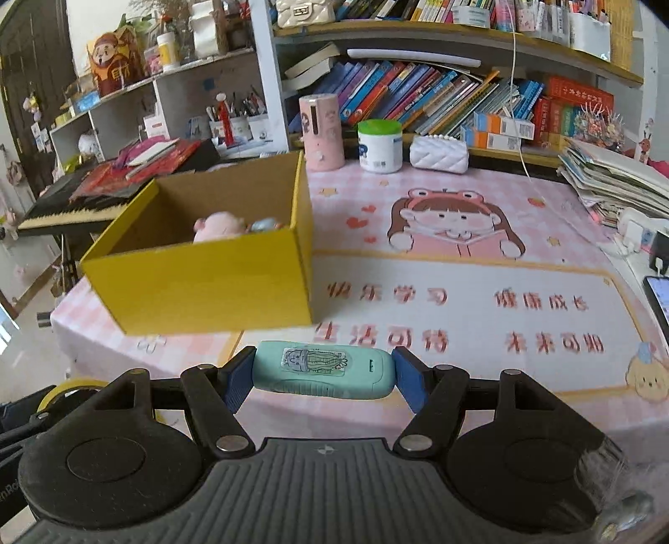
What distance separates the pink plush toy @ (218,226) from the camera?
12.4 inches
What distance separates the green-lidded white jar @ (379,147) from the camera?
22.5 inches
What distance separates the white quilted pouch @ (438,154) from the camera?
22.5 inches
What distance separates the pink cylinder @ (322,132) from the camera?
23.4 inches
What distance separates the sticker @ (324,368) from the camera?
4.7 inches
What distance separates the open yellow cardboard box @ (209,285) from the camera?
11.0 inches
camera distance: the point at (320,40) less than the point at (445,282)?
nope
